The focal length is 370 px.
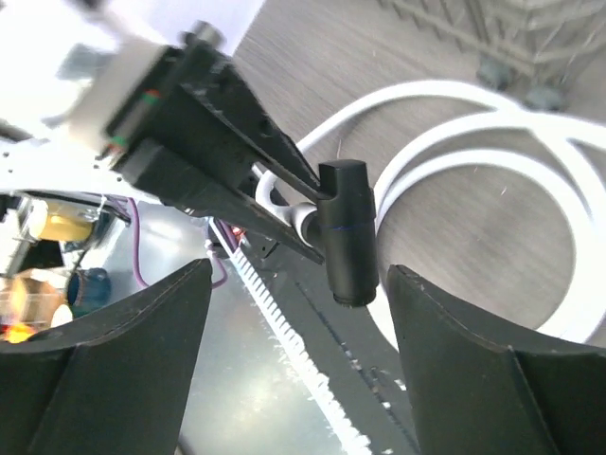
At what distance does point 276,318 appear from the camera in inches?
18.94

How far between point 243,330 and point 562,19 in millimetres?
464

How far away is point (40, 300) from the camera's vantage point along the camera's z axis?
8.160 ft

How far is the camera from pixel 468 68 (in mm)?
379

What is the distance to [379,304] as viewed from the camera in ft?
1.259

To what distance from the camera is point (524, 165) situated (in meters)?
0.325

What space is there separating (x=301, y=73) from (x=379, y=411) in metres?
0.442

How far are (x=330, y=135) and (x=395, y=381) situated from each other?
298 mm

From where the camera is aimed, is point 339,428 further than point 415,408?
Yes

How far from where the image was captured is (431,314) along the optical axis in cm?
9.7

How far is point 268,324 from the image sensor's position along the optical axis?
0.488 m

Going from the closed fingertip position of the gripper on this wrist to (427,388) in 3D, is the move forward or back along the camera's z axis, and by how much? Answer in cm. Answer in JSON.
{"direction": "back", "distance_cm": 4.8}

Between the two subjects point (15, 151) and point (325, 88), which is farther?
point (325, 88)

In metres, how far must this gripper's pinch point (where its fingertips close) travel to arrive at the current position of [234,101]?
0.081

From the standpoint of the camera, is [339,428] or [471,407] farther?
[339,428]

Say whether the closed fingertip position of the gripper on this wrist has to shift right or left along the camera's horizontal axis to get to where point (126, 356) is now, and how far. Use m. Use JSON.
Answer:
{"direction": "left", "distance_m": 0.037}

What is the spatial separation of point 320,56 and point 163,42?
0.397 metres

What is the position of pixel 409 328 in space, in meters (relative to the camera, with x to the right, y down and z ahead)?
(0.034, 0.032, 0.118)

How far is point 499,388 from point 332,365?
379 mm

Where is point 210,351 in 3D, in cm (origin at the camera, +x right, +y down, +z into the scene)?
(-13.9, 18.4, 54.8)

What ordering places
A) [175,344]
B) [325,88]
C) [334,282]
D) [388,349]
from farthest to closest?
[325,88] > [388,349] > [334,282] > [175,344]

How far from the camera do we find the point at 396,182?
39.7cm

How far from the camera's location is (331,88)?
1.600ft

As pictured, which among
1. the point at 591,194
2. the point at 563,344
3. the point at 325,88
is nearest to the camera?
the point at 563,344

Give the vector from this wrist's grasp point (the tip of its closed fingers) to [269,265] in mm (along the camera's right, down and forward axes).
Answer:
(-44, 34, 352)

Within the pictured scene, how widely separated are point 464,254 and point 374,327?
12.1 cm

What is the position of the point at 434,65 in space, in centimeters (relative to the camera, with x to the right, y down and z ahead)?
(14.2, -17.6, 40.2)
